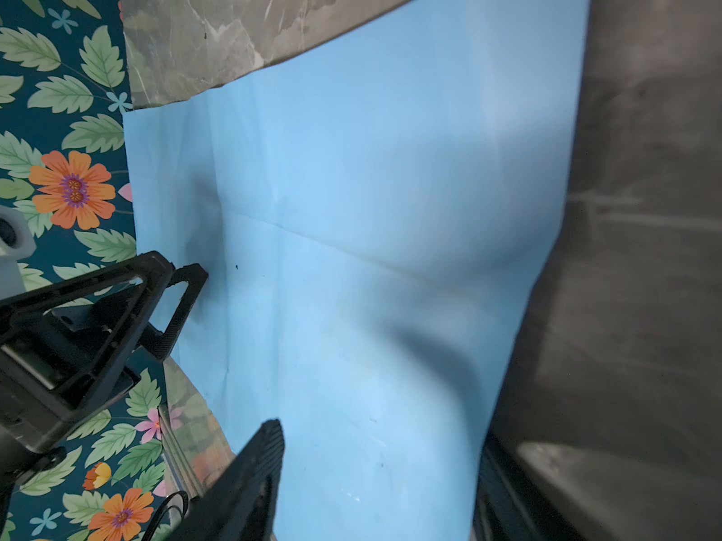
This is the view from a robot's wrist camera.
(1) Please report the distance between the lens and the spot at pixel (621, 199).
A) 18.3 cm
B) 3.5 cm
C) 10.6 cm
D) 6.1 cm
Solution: D
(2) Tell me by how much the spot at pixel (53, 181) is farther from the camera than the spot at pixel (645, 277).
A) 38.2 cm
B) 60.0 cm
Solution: A
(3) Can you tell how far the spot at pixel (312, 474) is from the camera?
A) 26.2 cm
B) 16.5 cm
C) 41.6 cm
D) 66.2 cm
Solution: B
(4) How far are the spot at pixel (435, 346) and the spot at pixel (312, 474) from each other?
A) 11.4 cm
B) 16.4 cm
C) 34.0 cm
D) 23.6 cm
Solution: A
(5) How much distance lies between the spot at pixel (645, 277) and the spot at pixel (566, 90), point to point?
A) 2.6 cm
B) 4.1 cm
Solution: B
